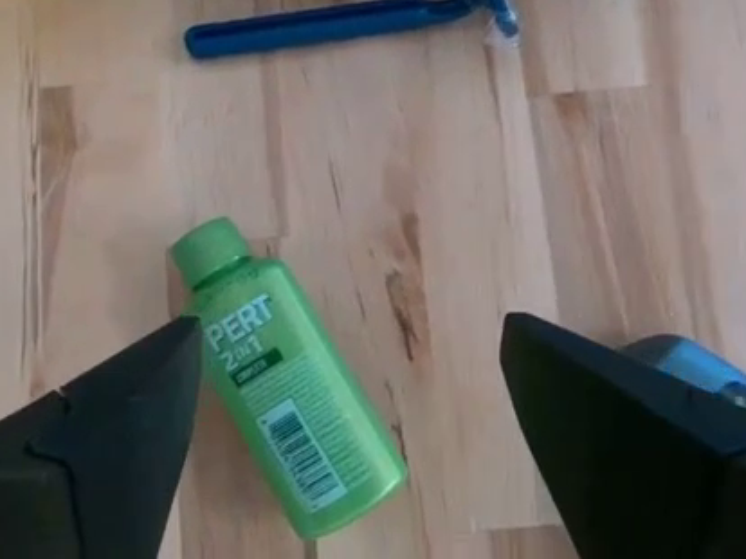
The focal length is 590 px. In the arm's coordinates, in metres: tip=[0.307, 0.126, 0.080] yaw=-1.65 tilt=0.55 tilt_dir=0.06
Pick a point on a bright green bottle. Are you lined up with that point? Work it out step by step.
Bright green bottle: pixel (282, 377)
Where the gripper would land: (362, 339)
Offset right in the picture ≈ -0.023 m
Offset up in the picture ≈ -0.011 m
Picture right, in the arm's axes = (cos(yaw), sin(yaw)) = (cos(-1.65), sin(-1.65)) = (-0.079, -0.997)
Picture up, in the arm's axes = (-sin(yaw), cos(yaw)) = (0.997, -0.079)
Move = offset right · picture right + offset up · picture up = -0.023 · (-0.079, -0.997) + (-0.011) · (0.997, -0.079) = (-0.009, 0.024) m
Target = tip + move = (0.307, 0.126) + (-0.009, 0.024) = (0.298, 0.150) m
Length of the move = √((-0.009)² + 0.024²) = 0.026 m
Lined up (within 0.02 m)? 0.026 ≥ 0.02, so no
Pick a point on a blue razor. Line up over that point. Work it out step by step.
Blue razor: pixel (350, 18)
Where the gripper would land: (362, 339)
Offset right in the picture ≈ -0.002 m
Offset up in the picture ≈ 0.110 m
Picture right, in the arm's axes = (cos(yaw), sin(yaw)) = (cos(-1.65), sin(-1.65)) = (-0.079, -0.997)
Picture up, in the arm's axes = (-sin(yaw), cos(yaw)) = (0.997, -0.079)
Move = offset right · picture right + offset up · picture up = -0.002 · (-0.079, -0.997) + 0.110 · (0.997, -0.079) = (0.110, -0.007) m
Target = tip + move = (0.307, 0.126) + (0.110, -0.007) = (0.417, 0.119) m
Length of the move = √(0.110² + (-0.007)²) = 0.110 m
Already lined up (within 0.02 m)? 0.110 ≥ 0.02, so no
